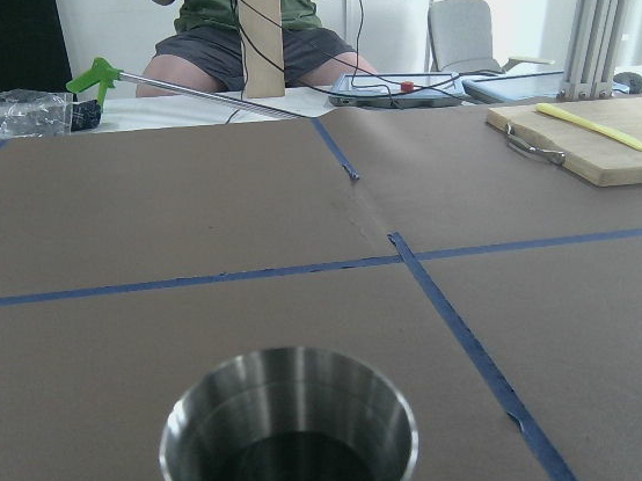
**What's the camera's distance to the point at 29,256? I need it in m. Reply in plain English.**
The depth of the point at 29,256 is 0.408 m.

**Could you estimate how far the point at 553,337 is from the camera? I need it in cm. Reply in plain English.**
The estimated depth of the point at 553,337 from the camera is 31.0 cm.

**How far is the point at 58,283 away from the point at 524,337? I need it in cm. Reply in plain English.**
The point at 58,283 and the point at 524,337 sit about 30.8 cm from each other.

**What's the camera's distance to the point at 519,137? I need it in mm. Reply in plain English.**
The point at 519,137 lies at roughly 627 mm from the camera.

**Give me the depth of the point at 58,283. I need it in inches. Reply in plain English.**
From where the picture was taken, the point at 58,283 is about 14.7 in away.

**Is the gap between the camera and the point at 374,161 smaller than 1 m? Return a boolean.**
True

